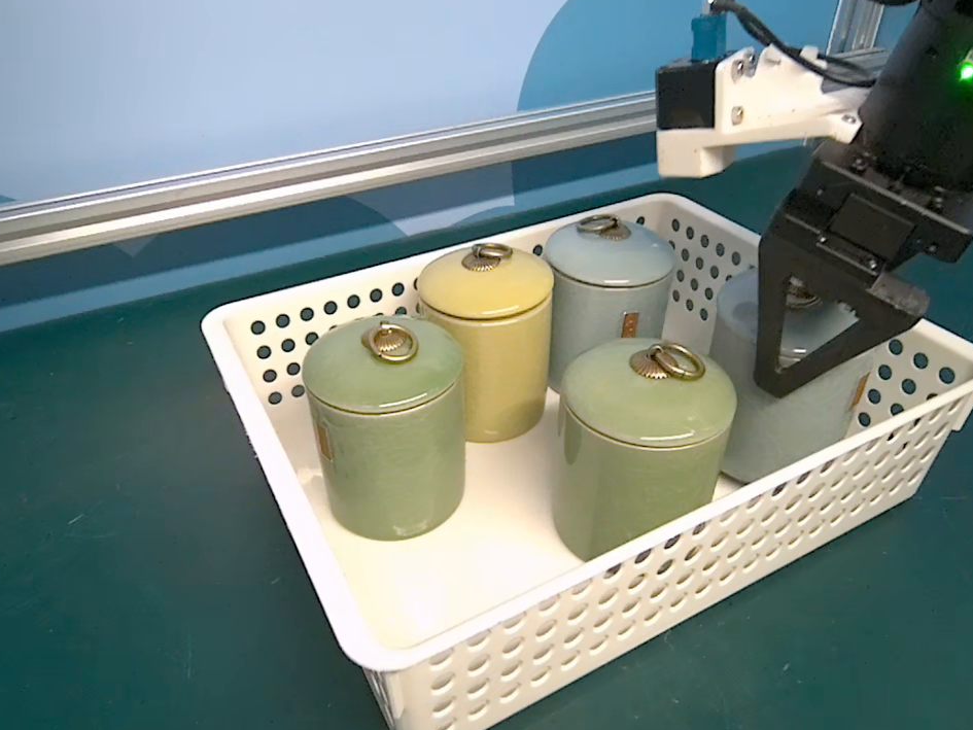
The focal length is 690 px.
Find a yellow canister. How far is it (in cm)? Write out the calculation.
Position in the image: (484, 286)
Edge pixels: (470, 247), (535, 424)
Span in pixels = sqrt((535 - 470)^2 + (424 - 247)^2) = 189 px
Actual span: about 10.3 cm
Depth = focal length * actual span / span in pixels = 690 * 10.3 / 189 = 37.6 cm
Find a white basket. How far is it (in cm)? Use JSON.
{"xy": [408, 595], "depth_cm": 32.4}
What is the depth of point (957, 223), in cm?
25.2
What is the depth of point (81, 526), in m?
0.364
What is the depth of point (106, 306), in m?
0.543
